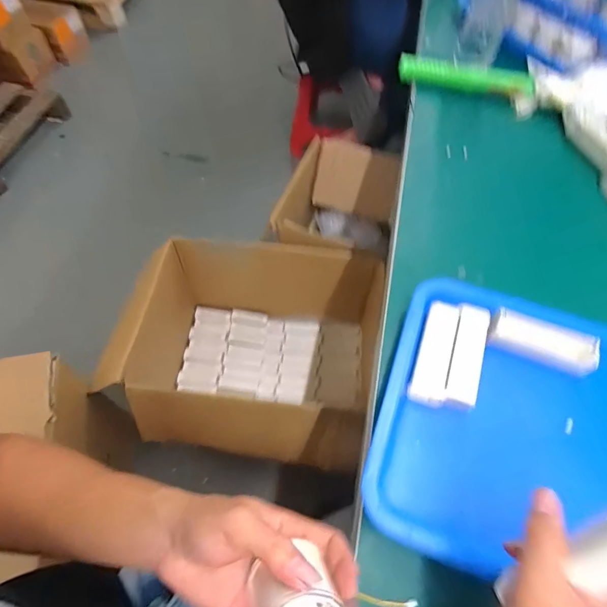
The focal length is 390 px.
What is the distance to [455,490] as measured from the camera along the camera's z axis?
42.4cm

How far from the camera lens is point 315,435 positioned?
30.33 inches

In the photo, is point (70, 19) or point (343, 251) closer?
point (343, 251)

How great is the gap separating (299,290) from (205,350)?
30.7 centimetres

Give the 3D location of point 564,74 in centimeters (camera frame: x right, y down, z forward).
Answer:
(41.7, -36.6, 62.9)

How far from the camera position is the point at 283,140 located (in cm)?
230.6

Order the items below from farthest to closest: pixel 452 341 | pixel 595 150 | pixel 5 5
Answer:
pixel 5 5
pixel 595 150
pixel 452 341

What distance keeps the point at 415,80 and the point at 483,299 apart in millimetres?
461

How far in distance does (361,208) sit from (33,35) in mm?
1783

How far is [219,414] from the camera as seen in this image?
2.337 ft

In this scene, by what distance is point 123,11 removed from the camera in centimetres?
202.0

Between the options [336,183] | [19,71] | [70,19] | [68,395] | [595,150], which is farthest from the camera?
[70,19]

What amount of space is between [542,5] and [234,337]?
93.5 cm

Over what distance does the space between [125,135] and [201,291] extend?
132.5cm

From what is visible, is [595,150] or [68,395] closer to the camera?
[595,150]

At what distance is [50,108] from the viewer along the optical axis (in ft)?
5.424

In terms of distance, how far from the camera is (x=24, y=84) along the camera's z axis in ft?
5.540

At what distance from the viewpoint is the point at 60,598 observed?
364 mm

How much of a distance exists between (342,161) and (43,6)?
192.5cm

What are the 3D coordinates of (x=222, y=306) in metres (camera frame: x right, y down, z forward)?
(-0.230, 0.008, 1.115)

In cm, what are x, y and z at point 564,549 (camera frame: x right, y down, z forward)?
(14.7, 13.9, 22.2)

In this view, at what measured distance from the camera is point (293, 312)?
1106 millimetres

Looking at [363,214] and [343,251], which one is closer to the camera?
[343,251]
